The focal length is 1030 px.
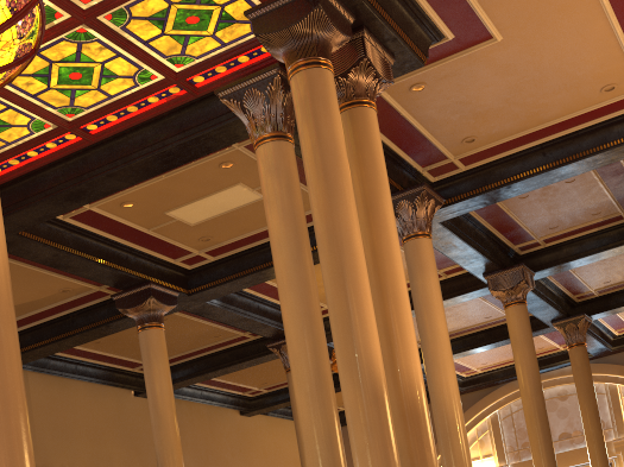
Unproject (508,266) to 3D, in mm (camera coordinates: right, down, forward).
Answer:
(3047, 500, 16336)

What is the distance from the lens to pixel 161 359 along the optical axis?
14.0 meters

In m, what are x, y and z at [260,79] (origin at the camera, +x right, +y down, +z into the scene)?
(-0.46, -1.29, 9.68)

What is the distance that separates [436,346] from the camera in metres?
12.1

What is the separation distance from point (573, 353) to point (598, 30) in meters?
10.0

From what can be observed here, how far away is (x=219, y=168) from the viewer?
12045 mm

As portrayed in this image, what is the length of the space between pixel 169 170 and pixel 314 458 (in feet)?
12.6

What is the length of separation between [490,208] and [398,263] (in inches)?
233

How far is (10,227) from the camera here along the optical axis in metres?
11.8

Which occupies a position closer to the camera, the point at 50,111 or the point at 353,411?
the point at 353,411

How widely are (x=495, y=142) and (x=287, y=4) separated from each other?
457 centimetres

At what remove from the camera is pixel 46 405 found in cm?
1747

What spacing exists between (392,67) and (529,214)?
18.5ft

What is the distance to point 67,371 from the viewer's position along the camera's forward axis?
17.7m

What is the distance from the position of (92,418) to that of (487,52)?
1071cm

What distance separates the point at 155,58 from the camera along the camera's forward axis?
981 cm

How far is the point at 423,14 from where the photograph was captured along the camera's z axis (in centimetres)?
985

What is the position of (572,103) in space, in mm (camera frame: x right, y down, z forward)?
(2860, -1398, 11999)

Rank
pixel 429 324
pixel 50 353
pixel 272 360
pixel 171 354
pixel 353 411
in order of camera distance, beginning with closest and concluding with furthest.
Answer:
pixel 353 411
pixel 429 324
pixel 50 353
pixel 171 354
pixel 272 360

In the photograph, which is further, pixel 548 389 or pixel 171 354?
pixel 548 389

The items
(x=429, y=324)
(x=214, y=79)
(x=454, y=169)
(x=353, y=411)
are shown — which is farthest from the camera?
(x=454, y=169)

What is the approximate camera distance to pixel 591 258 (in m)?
16.4
